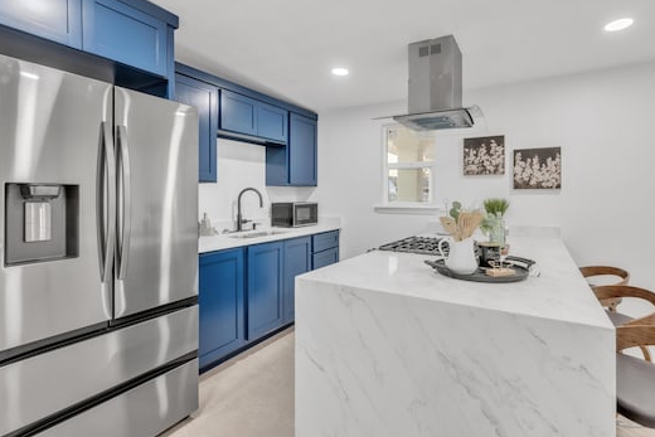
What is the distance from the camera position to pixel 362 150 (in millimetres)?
4094

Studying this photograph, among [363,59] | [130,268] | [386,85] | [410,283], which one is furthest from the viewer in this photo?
[386,85]

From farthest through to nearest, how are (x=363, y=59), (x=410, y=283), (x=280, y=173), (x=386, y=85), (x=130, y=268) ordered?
(x=280, y=173)
(x=386, y=85)
(x=363, y=59)
(x=130, y=268)
(x=410, y=283)

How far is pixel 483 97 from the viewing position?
3366 millimetres

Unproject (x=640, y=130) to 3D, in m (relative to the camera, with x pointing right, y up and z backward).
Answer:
(2.51, 0.71, -2.72)

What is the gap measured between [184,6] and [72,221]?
134 cm

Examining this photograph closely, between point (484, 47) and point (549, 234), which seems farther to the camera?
point (549, 234)

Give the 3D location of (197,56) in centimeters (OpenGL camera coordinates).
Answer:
(-100, 126, -274)

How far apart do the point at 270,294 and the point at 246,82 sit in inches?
77.9

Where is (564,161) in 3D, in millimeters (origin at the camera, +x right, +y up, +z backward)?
(2097, 501, -3021)

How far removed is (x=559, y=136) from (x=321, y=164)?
2520mm

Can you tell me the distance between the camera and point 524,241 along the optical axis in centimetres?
274

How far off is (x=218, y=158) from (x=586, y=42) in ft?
10.3

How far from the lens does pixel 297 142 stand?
160 inches

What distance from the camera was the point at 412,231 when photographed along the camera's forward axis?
12.6 ft

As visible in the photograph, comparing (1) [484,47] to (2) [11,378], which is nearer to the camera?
(2) [11,378]

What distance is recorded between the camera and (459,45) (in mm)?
2421

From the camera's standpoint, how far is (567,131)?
3.01 meters

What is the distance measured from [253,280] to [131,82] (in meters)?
1.68

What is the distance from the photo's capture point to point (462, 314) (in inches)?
44.8

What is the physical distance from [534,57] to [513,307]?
92.8 inches

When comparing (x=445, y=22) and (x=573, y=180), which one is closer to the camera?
(x=445, y=22)

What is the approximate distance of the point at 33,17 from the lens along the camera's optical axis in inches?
61.9
